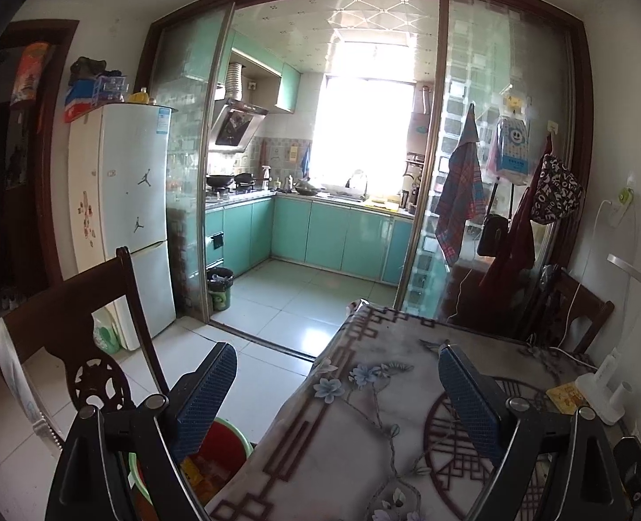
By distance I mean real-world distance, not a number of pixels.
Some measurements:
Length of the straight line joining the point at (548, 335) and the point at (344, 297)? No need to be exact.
A string stretched from the point at (548, 335) to the point at (344, 297) would measure 1.8 m.

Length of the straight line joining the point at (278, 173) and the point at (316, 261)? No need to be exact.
A string stretched from the point at (278, 173) to the point at (316, 261) would measure 1.3 m.

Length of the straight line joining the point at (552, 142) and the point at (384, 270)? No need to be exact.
A string stretched from the point at (552, 142) to the point at (384, 270) would measure 2.1 m.

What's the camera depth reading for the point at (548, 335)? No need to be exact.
The z-distance from the camera to the point at (548, 335) is 0.8 m.

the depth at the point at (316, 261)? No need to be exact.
The distance between the lens and the point at (316, 261) is 3.0 m.

